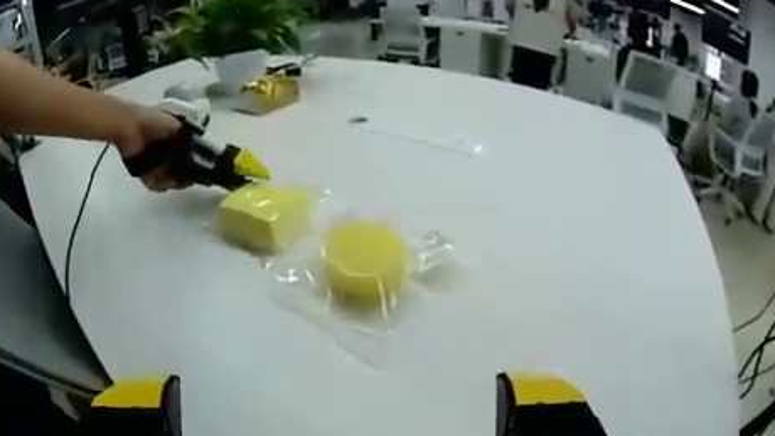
**Question:** To get the potted plant sliding toward the round yellow block at x=368, y=255, which side of it do I hit, left or right, camera view?
**Answer:** left

**Question:** If a bug swapped left and right in a detector, which object would it wrongly call the left one, the potted plant or the round yellow block at x=368, y=255?
**Answer:** the round yellow block

**Question:** Scanning this photo from bottom to top, which of the potted plant or the yellow packet at x=272, y=90 do you reach last?
**Answer:** the potted plant

**Question:** If the square block at x=267, y=216 were pushed sideways toward the image's nearest edge, would it go left or right?
**Answer:** left

**Question:** Using the usual image convention with the origin at the top-left corner, which has a smaller row index: the round yellow block at x=368, y=255 or the yellow packet at x=272, y=90?
**Answer:** the yellow packet

**Question:** In a depth visualization where nearer surfaces are drawn brighter, which would appear darker, the potted plant or the square block at x=267, y=216?
**Answer:** the potted plant

